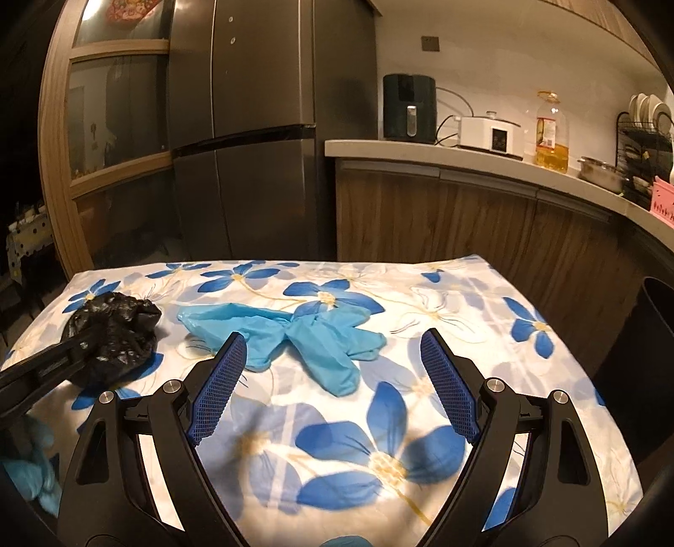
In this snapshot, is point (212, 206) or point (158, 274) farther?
point (212, 206)

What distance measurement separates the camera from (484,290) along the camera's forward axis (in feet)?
0.931

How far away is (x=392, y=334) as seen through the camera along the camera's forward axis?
0.214m

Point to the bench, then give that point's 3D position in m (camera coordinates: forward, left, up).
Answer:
(485,303), at (0.260, -0.176, -0.041)

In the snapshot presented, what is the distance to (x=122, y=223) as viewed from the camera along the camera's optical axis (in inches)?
31.46

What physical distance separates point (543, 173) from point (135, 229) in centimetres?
147.6

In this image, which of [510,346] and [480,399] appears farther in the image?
[510,346]

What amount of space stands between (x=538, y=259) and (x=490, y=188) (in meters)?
0.262

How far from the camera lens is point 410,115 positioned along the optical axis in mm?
792

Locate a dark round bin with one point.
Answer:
(649, 358)

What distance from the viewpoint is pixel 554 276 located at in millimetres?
567

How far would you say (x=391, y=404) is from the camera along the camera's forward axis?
0.148 m

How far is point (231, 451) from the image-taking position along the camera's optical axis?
11.3cm

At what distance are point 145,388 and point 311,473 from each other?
0.459ft

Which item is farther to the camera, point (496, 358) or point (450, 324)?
point (450, 324)

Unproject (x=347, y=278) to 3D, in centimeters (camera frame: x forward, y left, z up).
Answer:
(30.8, -1.6, -1.2)

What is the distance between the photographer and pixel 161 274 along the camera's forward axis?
0.306m

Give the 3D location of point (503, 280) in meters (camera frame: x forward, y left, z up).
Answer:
(0.304, -0.238, -0.018)

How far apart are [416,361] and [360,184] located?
0.641 m
